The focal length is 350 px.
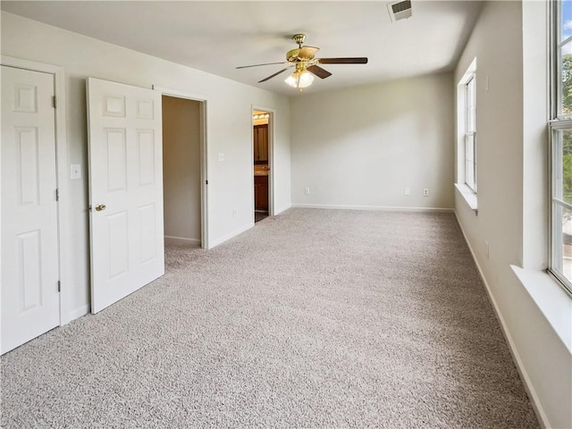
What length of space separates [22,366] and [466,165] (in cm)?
587

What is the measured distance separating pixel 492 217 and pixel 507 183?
584 mm

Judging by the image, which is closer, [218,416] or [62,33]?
[218,416]

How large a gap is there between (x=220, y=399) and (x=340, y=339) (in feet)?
3.03

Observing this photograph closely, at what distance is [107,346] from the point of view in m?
2.37

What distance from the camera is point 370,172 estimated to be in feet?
23.3

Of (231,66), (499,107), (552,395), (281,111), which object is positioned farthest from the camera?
(281,111)

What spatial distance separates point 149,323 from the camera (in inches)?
105

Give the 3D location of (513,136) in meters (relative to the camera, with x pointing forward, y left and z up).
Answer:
(2.09, -1.37, 0.47)

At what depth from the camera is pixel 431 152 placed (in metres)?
6.59

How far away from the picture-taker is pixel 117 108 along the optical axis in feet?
10.2

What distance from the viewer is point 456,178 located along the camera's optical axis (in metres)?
6.00

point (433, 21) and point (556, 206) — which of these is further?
point (433, 21)

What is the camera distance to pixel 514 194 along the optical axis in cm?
208

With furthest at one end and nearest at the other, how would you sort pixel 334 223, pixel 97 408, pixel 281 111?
pixel 281 111 > pixel 334 223 > pixel 97 408

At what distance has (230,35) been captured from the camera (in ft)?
10.9

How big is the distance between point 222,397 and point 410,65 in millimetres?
5105

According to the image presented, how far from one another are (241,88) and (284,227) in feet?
7.78

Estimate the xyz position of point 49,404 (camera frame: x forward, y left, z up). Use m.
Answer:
(1.82, 1.24, -0.99)

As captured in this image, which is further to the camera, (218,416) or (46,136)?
(46,136)

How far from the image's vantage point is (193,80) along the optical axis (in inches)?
174

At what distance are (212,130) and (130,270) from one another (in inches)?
90.7

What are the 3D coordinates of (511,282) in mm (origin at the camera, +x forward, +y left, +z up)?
(2096, -1364, -413)
